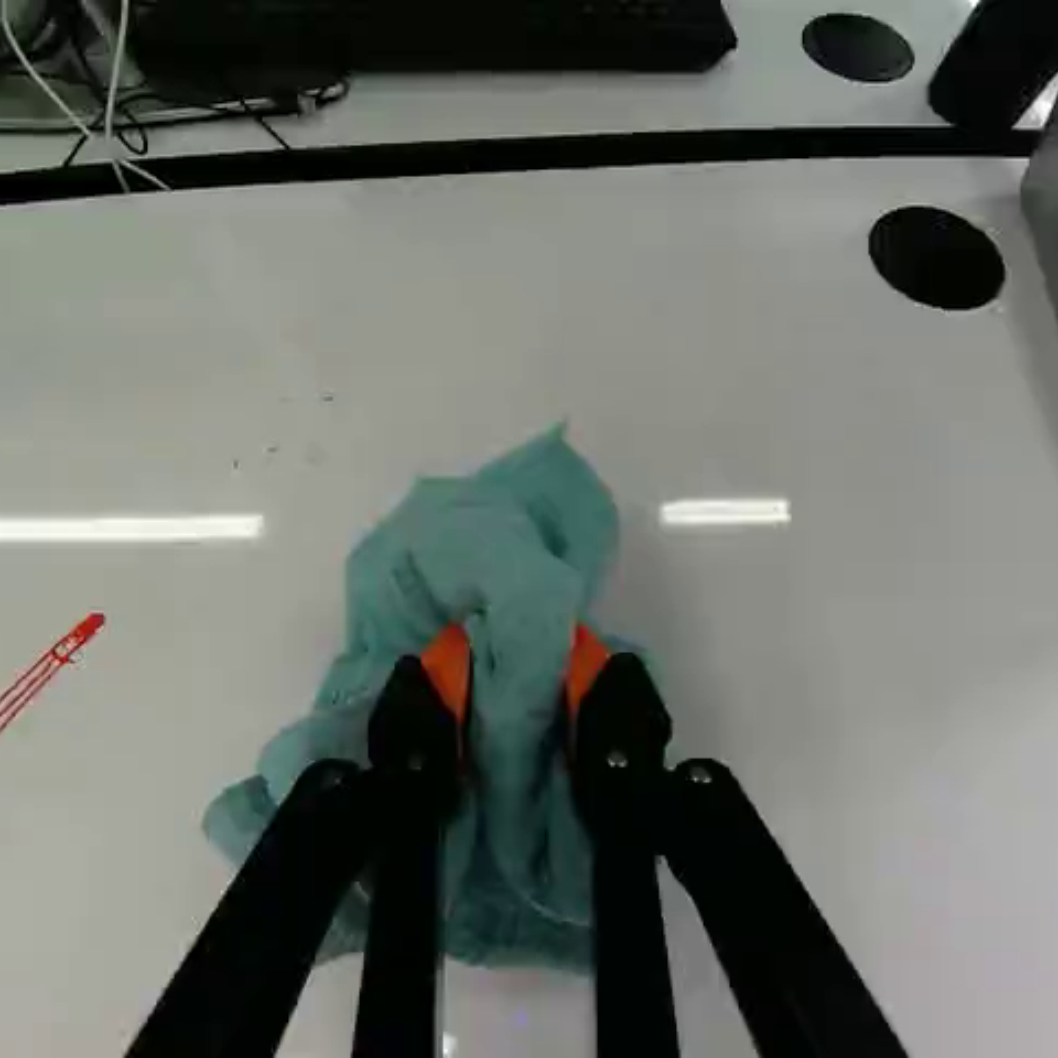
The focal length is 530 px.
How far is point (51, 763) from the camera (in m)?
0.24
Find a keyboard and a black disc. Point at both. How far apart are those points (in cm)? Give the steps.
Keyboard: pixel (179, 38), depth ~ 36.0 cm
Black disc: pixel (935, 254), depth ~ 34.1 cm
Difference in the image plane ~ 54.2 cm
Depth difference = 36.0 - 34.1 = 1.9 cm
Distance = sqrt(difference in the image plane**2 + depth difference**2) = sqrt(54.2**2 + 1.9**2) = 54.2 cm
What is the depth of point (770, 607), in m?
0.26
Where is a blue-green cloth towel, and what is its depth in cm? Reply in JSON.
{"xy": [503, 549], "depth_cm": 17.0}
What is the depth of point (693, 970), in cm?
21.3
